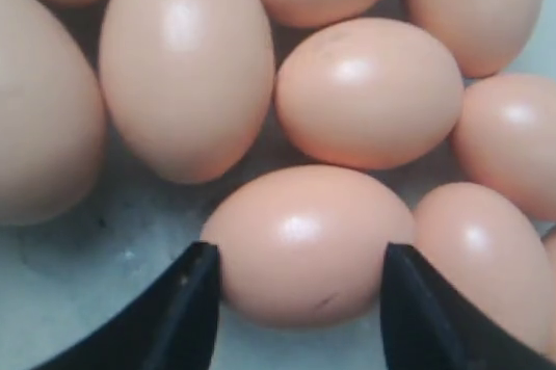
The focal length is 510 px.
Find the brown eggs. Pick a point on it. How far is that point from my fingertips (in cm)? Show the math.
Where the fingertips would meet: at (303, 279), depth: about 12.0 cm
Brown eggs: at (308, 242), depth: about 11.2 cm
Ahead = object depth - fingertip depth = 11.2 - 12.0 = -0.8 cm
Right of the fingertips: about 0.1 cm
Down from the fingertips: about -1.0 cm
Total distance = sqrt(ahead^2 + right^2 + down^2) = sqrt((-0.8)^2 + 0.1^2 + (-1.0)^2) = 1.3 cm
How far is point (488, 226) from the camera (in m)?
0.133
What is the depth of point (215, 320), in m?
0.113
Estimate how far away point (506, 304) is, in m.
0.130
